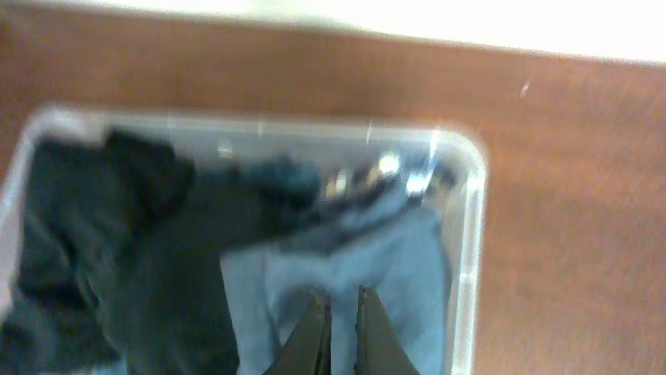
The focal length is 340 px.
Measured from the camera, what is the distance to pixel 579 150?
1.031 feet

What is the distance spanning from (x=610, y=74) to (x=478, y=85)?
0.393 ft

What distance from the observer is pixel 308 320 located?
0.075 m

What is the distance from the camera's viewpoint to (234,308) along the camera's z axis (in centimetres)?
22.1

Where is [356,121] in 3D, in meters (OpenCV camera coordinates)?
(0.029, -0.072, 0.377)

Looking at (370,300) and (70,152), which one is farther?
(70,152)

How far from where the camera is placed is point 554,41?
338mm

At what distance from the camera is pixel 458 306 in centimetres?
20.3

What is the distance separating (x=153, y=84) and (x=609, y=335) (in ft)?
1.884

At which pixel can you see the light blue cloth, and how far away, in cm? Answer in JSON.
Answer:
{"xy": [349, 265], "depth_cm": 21.4}

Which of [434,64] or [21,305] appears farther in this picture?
[434,64]

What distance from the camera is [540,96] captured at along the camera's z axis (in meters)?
0.335

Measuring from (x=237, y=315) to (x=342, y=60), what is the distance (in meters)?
0.304

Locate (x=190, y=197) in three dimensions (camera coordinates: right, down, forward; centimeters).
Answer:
(-10.9, 0.9, 26.5)

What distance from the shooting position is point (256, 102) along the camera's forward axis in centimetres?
41.5

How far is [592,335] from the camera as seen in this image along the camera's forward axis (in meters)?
0.278

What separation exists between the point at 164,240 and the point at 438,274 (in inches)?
7.44
